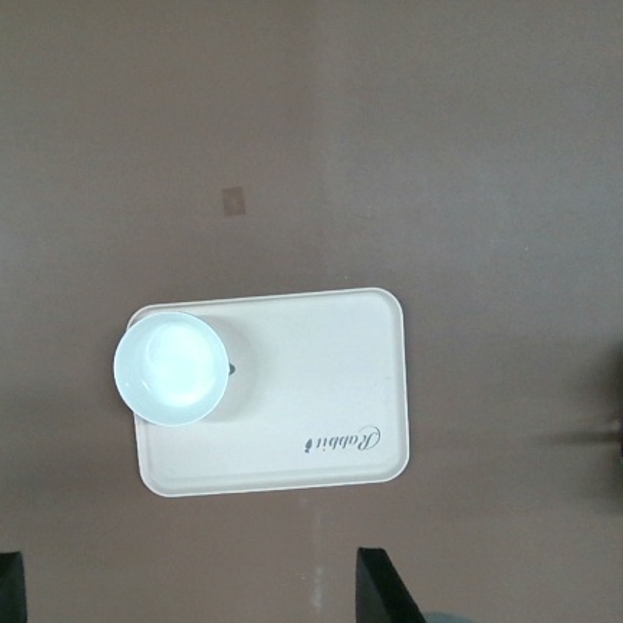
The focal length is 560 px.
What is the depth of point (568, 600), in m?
0.65
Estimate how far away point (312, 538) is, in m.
0.65
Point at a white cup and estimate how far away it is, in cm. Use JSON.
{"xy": [171, 356], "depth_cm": 61.1}
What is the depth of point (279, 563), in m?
0.65
